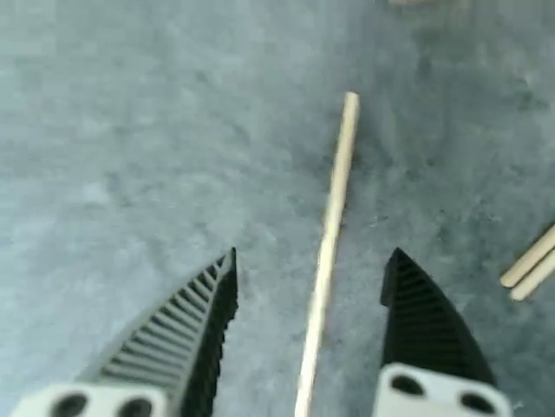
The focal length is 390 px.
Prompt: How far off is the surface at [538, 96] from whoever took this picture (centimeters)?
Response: Around 16.2 centimeters.

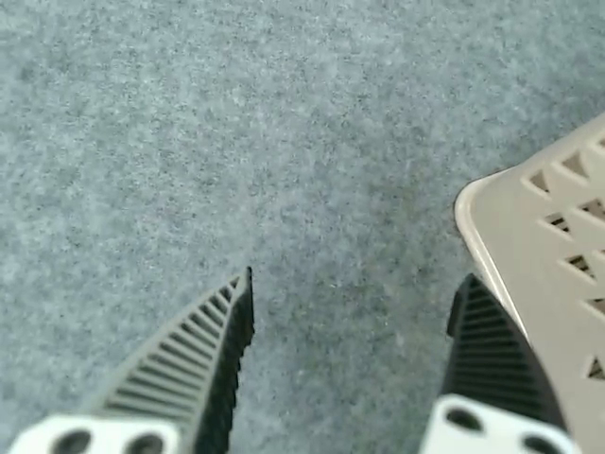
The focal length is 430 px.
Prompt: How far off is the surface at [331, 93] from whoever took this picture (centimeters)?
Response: Around 21.2 centimeters.

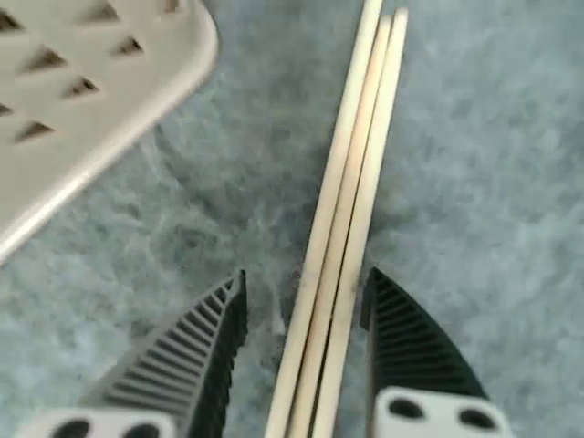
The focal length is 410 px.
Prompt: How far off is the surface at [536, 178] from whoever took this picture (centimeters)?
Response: Around 13.6 centimeters.

